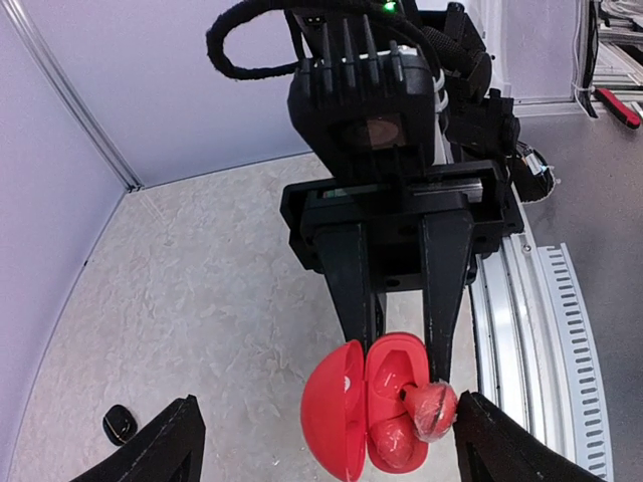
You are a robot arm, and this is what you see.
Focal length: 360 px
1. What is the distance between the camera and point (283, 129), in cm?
~67.8 centimeters.
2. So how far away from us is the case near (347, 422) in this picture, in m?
~0.092 meters.
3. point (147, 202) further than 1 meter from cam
No.
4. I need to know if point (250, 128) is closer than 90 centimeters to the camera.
Yes.
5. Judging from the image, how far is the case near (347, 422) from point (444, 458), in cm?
~25.0 centimeters.
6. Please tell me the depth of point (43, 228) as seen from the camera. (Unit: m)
~0.565 meters.
